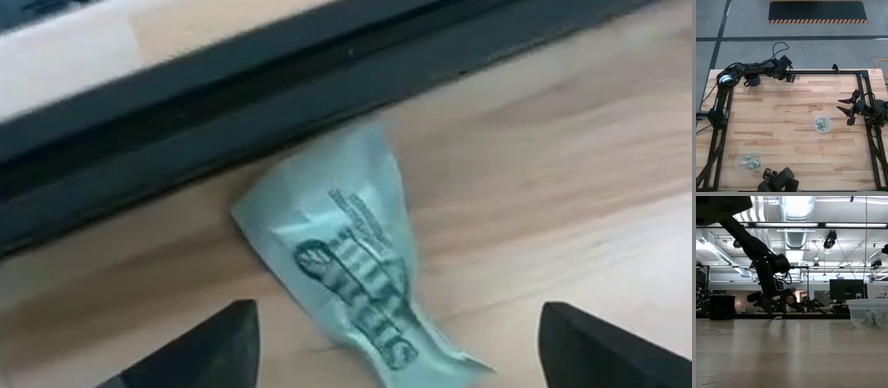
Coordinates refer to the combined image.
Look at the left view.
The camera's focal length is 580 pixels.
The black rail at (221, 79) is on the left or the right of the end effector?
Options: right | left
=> left
